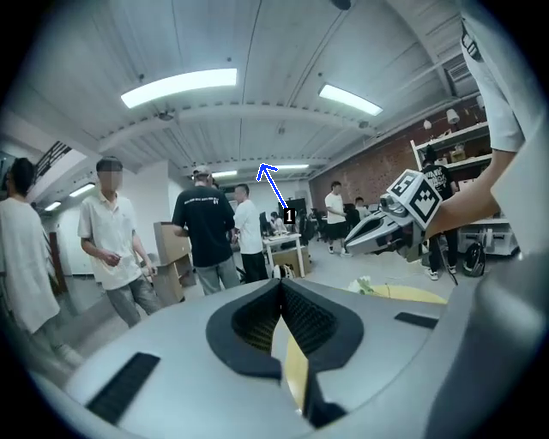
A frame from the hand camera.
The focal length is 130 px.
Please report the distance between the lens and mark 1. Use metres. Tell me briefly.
Roughly 3.76 m.
